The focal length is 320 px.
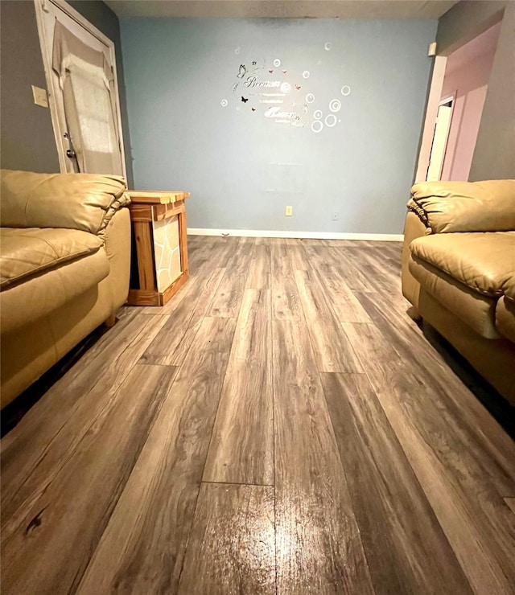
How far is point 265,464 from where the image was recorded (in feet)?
2.71

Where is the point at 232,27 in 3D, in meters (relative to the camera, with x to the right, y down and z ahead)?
(-0.24, -2.69, 3.15)

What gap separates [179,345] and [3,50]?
2.18m

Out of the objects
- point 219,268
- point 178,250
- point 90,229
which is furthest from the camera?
point 219,268

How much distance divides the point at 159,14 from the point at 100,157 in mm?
1561

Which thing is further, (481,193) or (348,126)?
(348,126)

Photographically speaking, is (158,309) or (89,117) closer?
(158,309)

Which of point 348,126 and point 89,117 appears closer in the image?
point 89,117

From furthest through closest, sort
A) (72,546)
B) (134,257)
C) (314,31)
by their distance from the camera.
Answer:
1. (314,31)
2. (134,257)
3. (72,546)

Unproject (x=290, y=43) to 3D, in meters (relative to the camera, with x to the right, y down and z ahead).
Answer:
(0.33, -2.56, 3.17)

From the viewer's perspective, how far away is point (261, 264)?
8.80ft

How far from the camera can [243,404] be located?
1.04 meters

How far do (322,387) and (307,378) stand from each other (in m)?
0.07

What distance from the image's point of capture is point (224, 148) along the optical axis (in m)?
3.53

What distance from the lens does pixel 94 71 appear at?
113 inches

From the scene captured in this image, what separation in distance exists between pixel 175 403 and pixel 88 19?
347 centimetres

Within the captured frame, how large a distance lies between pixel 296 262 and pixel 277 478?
84.4 inches

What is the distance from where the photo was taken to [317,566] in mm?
609

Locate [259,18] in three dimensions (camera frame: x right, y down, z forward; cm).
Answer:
(2, -275, 311)

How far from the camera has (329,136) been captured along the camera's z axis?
11.3 feet

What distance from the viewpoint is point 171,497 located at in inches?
28.9

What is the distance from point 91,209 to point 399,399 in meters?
1.37

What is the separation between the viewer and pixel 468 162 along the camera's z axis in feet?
14.4
